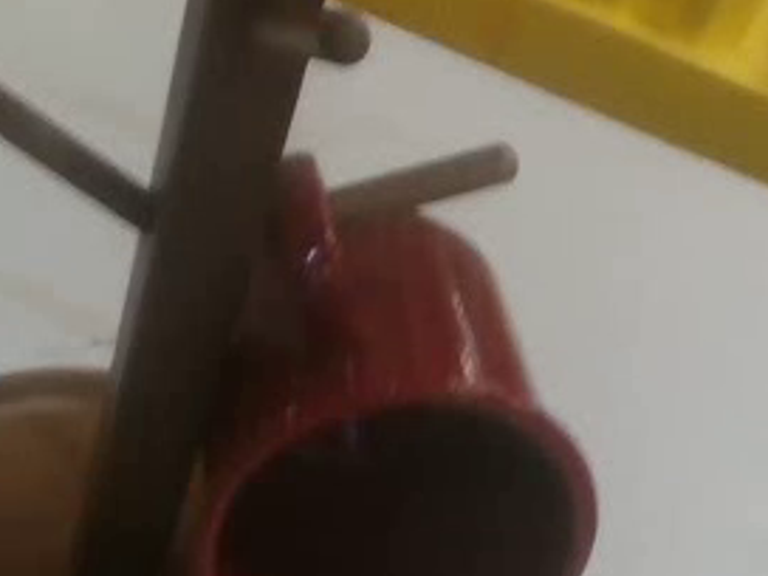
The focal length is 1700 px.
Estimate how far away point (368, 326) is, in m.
0.39
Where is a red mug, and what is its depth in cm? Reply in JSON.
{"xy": [396, 504], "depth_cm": 47.1}
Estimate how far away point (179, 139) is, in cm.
36.0
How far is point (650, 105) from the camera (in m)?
1.00
